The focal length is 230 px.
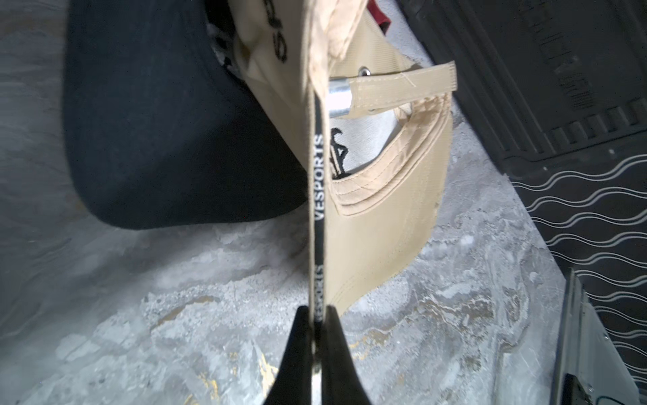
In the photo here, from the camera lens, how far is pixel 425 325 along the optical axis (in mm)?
240

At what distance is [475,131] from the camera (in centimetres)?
39.1

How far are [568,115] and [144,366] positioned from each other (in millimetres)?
507

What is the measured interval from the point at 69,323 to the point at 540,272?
23.35 inches

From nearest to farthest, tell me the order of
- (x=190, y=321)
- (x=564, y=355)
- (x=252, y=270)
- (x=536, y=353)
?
1. (x=190, y=321)
2. (x=252, y=270)
3. (x=536, y=353)
4. (x=564, y=355)

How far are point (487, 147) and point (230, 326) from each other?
0.45 m

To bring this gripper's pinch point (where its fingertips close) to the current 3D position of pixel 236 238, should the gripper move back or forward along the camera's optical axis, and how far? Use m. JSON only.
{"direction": "forward", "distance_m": 0.073}

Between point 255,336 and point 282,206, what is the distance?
90mm

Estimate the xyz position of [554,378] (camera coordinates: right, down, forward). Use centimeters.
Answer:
(35.2, 26.2, 33.8)

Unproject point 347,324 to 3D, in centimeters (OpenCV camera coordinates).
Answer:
(2.5, 10.8, 19.7)

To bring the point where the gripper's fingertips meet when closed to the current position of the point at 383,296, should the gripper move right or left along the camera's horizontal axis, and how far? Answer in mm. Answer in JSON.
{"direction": "right", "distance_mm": 63}

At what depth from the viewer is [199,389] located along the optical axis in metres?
0.14

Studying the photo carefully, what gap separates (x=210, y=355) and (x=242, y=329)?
2.2cm

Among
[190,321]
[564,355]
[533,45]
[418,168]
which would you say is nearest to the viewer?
[190,321]

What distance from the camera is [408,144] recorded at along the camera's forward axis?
196 mm

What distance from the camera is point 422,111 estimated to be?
0.663 feet

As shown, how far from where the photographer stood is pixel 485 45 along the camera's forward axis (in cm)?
32.0

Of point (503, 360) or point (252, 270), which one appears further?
point (503, 360)

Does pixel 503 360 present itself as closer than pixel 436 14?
Yes

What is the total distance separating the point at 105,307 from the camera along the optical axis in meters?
0.13

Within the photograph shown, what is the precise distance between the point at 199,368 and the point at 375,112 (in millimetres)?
191

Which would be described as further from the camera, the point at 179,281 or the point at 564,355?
the point at 564,355

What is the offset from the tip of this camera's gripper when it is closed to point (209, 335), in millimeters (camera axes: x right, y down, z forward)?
(-71, 38, 52)

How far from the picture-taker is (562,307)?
405 mm

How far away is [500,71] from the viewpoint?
32.4cm

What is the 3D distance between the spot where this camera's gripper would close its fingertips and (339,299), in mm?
63

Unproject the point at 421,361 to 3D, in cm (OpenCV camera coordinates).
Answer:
(10.3, 16.0, 22.7)
